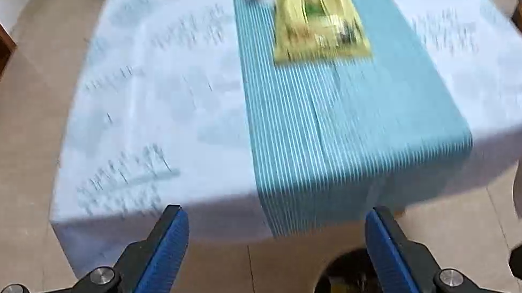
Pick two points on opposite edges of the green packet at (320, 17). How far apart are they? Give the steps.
Physical span ≈ 10.5 cm
Edges: (274, 21), (358, 15)
Span in pixels = sqrt((358 - 274)^2 + (21 - 15)^2) = 84 px
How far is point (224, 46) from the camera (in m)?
0.403
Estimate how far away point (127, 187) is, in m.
0.309
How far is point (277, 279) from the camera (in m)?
0.828
